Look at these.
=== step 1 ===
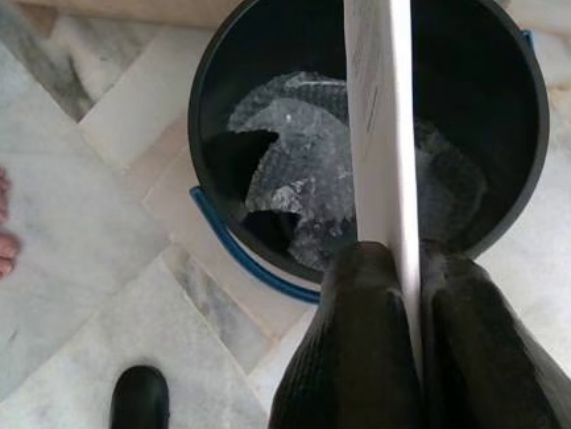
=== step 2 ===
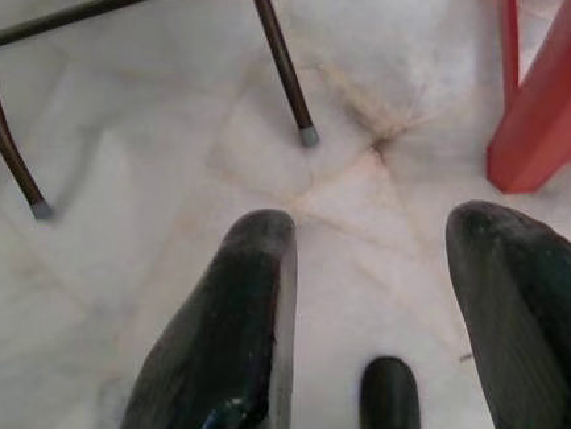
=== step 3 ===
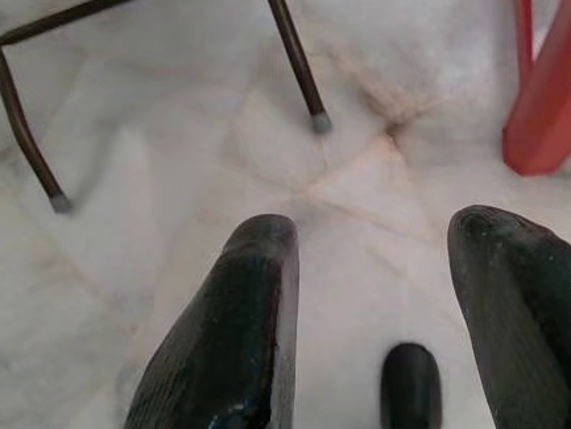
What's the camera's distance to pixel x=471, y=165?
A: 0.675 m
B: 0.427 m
A
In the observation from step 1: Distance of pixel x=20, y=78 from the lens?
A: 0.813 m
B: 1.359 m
A
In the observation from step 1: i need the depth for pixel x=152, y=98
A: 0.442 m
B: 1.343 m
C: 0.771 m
C
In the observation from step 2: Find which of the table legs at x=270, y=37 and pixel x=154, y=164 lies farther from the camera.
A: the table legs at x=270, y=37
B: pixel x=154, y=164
B
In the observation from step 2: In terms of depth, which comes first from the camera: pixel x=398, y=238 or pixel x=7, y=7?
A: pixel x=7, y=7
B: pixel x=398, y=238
B
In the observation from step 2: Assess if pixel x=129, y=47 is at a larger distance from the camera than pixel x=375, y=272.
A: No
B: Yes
B
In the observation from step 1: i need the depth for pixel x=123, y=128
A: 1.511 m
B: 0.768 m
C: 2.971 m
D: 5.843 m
B
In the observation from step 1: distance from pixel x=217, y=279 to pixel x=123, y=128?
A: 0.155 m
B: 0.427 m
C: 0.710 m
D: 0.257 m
D
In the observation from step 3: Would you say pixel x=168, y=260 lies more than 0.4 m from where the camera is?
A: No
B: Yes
B
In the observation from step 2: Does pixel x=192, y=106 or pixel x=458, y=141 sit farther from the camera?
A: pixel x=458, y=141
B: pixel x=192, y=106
B
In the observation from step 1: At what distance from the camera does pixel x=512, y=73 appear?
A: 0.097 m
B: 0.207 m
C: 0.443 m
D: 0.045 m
C
